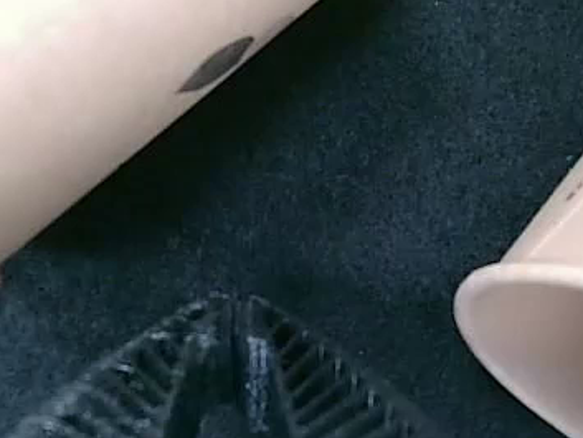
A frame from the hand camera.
What's the depth to the surface at (451,323)?
[1] 0.172 m
[2] 0.310 m
[3] 0.095 m
[1] 0.172 m
Judging from the image, how far is the surface at (537,116) from the surface at (451,323)?
[1] 0.055 m
[2] 0.034 m
[1] 0.055 m
Give the depth of the surface at (413,366) relative to the camera.
[1] 0.169 m
[2] 0.094 m
[1] 0.169 m
quick q: the surface at (298,205) farther from cam than the surface at (14,217)?
[1] No
[2] Yes
[2] Yes
How far is the surface at (332,128) from where the picture was taken?
[1] 0.178 m
[2] 0.626 m
[3] 1.176 m
[4] 0.334 m
[1] 0.178 m
The surface at (222,187) is how far from the camera?
[1] 0.281 m
[2] 0.736 m
[3] 0.455 m
[4] 0.173 m
[4] 0.173 m
Let me know the depth of the surface at (537,116).
[1] 0.182 m
[2] 0.091 m
[1] 0.182 m
